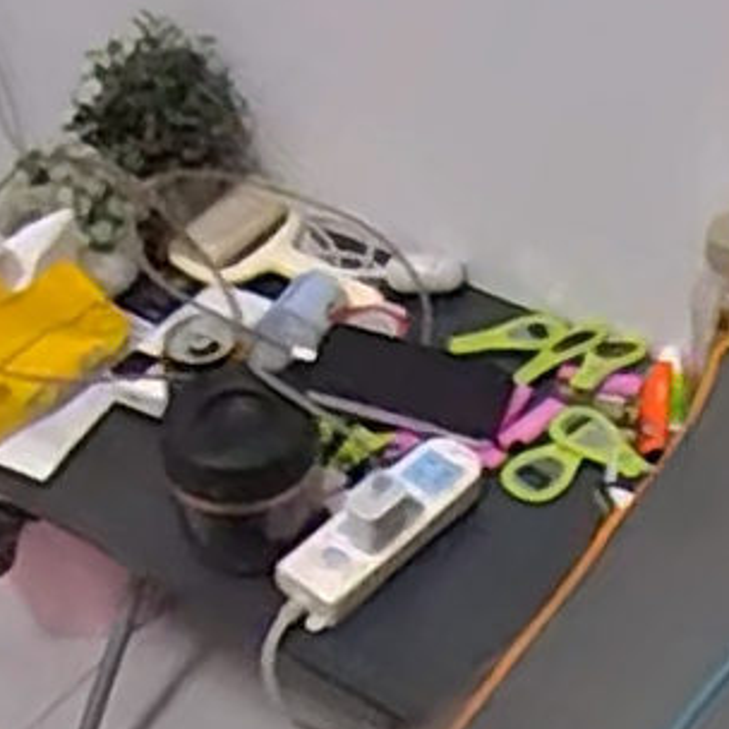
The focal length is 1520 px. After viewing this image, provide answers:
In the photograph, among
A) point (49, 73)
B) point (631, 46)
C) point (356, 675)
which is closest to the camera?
point (356, 675)

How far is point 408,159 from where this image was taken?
132.8 centimetres

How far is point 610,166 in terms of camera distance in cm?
116.4

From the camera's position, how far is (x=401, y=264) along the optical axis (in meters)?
1.30

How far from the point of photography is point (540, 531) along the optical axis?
3.475ft

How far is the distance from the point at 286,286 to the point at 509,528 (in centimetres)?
31.3

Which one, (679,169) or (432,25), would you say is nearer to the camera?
(679,169)

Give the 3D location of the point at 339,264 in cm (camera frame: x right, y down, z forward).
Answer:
(-2.1, -8.5, 132.5)

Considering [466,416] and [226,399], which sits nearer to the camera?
[226,399]

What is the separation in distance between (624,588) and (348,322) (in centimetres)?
33.1

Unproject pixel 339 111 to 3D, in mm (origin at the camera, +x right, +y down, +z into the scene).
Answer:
(-22, -221, 1366)

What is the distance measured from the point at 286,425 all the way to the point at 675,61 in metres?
0.38

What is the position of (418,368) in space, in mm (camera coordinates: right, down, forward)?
(41, 3, 1167)

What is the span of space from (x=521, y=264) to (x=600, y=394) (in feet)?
0.51

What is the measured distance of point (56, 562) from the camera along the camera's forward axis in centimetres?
153.6

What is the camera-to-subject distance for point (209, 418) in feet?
3.39

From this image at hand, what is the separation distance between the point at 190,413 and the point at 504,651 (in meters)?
0.27

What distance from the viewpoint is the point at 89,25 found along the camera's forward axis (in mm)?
1476

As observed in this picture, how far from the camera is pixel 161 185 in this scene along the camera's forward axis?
1.29 m

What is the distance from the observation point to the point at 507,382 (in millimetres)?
1152

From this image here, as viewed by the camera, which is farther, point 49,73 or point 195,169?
point 49,73

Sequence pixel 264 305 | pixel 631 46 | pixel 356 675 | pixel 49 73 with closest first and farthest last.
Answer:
pixel 356 675 → pixel 631 46 → pixel 264 305 → pixel 49 73

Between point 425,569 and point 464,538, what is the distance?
0.04 m
